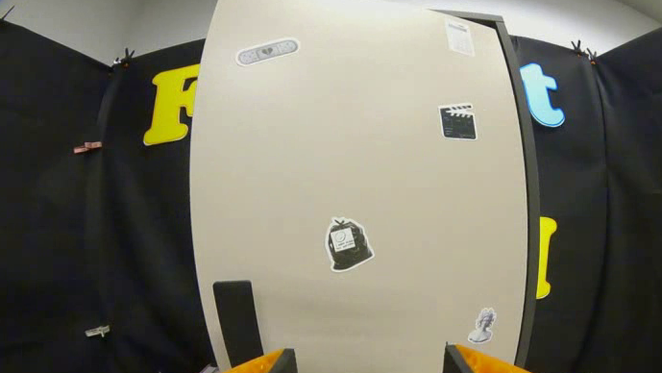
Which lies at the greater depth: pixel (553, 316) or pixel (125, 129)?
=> pixel (125, 129)
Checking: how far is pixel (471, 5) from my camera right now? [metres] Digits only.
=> 0.985
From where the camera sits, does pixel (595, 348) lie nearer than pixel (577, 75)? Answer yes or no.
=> Yes.
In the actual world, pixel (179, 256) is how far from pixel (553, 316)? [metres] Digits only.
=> 1.280
